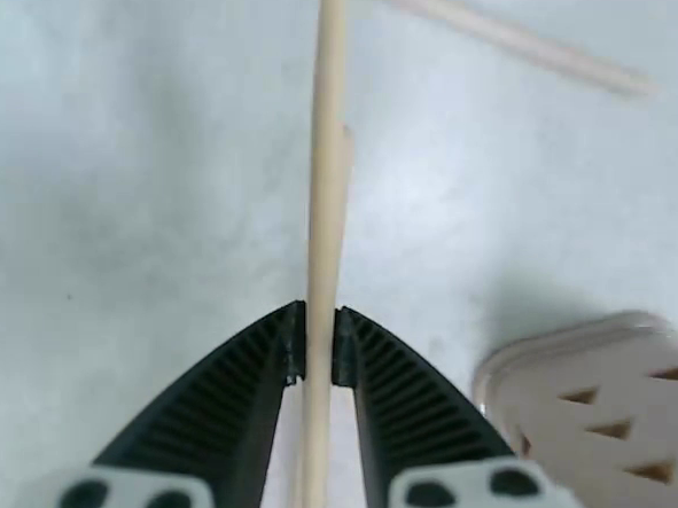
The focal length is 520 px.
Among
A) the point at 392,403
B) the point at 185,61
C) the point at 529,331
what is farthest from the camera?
the point at 529,331

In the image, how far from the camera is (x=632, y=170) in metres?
0.163

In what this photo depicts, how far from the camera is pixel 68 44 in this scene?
0.142 meters

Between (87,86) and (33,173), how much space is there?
30mm

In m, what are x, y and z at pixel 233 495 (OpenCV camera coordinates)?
(-0.017, 0.038, 0.081)

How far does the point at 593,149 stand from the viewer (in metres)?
0.160

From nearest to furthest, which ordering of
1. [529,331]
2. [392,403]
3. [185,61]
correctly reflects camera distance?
[392,403] < [185,61] < [529,331]

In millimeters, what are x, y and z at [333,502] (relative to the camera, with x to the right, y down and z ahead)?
(-2, 90, 187)

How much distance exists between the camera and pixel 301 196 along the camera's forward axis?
0.517ft

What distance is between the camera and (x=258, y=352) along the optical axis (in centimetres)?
11.4

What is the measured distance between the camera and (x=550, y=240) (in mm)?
167

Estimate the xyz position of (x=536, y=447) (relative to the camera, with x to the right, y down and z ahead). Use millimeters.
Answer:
(52, 51, 134)

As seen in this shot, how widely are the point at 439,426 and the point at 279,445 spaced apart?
0.102 m

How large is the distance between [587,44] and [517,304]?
8.2 centimetres

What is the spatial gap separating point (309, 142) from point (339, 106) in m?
0.014

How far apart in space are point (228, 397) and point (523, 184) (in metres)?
0.112

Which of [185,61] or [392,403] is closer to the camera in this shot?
[392,403]

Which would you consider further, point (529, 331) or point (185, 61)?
point (529, 331)

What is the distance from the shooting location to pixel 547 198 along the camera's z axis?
163 mm

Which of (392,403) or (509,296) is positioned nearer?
(392,403)

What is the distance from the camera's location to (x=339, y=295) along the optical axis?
167 millimetres

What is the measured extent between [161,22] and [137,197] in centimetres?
4.9

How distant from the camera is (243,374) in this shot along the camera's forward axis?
0.107 m
